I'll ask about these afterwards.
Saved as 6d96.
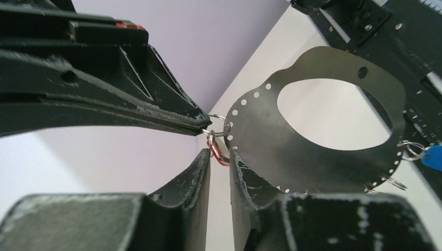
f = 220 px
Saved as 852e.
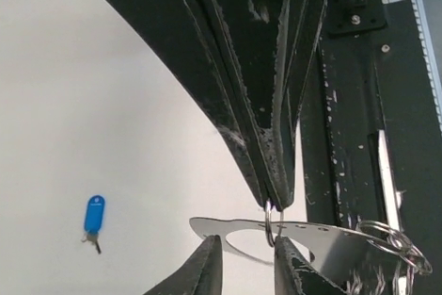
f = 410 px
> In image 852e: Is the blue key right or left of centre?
Left.
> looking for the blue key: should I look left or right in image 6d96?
Right.
